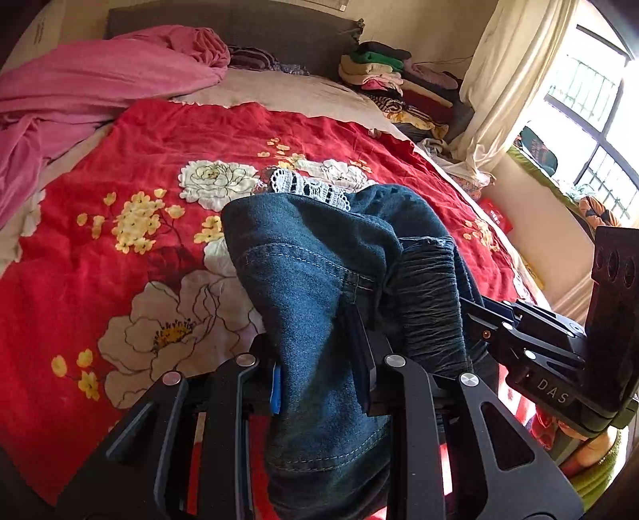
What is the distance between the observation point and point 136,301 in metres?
0.165

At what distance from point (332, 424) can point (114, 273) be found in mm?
228

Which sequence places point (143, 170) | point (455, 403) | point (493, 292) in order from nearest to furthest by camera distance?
point (455, 403), point (143, 170), point (493, 292)

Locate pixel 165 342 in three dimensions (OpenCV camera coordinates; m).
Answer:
(-0.116, 0.066, 0.151)

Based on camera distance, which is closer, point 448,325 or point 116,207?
point 448,325

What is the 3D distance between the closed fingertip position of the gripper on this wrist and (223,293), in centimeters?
10.5

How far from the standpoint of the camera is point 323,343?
99mm

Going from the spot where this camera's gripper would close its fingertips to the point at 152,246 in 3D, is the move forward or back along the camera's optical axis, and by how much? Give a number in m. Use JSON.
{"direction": "forward", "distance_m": 0.075}

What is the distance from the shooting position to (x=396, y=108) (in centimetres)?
141.1

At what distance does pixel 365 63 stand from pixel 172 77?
4.612 ft

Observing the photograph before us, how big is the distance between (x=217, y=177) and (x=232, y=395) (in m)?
0.289

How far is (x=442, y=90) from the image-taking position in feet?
4.745

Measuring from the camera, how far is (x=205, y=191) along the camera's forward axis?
27.0cm

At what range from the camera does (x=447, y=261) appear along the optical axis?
13.0 centimetres

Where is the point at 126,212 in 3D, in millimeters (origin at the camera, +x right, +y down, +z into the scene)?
(-220, -49, 214)

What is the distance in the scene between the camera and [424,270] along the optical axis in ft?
0.427

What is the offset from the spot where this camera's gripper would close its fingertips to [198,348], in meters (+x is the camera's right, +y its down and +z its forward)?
(-0.089, 0.034, 0.027)

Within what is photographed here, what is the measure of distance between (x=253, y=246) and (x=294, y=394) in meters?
0.064

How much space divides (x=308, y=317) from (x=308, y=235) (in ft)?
0.140

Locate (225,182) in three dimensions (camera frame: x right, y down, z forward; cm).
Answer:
(-11.9, -9.3, 28.8)

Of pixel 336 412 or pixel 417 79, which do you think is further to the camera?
pixel 417 79

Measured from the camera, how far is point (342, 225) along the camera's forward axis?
133 millimetres

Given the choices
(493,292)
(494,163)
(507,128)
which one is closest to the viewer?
(493,292)

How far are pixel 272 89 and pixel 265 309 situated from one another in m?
1.067

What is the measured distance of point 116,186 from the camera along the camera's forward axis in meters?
0.219

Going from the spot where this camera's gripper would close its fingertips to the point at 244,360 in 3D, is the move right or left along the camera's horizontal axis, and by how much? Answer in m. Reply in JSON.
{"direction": "left", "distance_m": 0.026}

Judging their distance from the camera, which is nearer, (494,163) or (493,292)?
(493,292)
